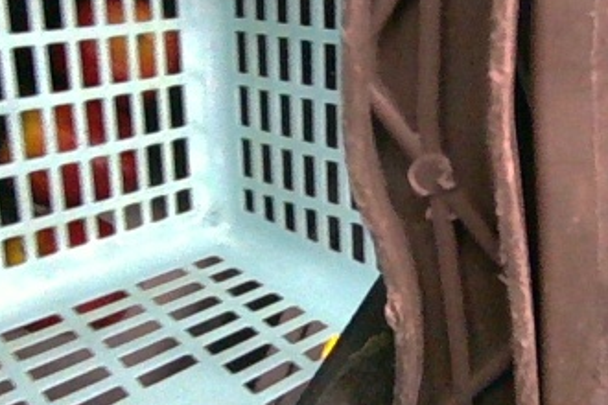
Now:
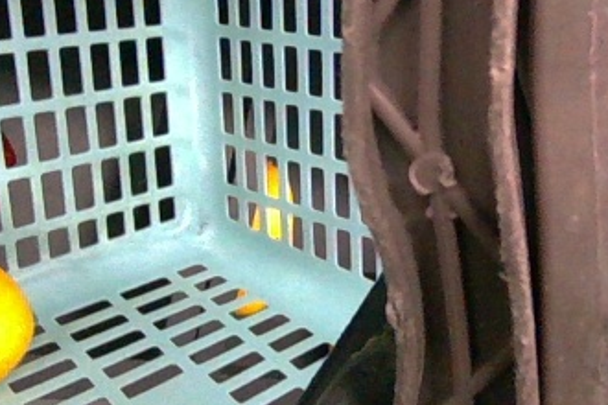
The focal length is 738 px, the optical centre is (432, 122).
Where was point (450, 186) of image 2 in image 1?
moved
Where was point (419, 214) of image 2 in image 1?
moved
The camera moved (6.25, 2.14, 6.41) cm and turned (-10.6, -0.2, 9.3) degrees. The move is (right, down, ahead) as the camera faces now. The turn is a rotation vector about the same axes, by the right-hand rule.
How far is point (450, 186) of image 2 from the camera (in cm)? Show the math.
In image 1: it moved, so can't triangulate
Estimated depth: about 7.4 cm
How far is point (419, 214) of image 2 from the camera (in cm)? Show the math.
In image 1: it moved, so can't triangulate
Estimated depth: about 7.6 cm
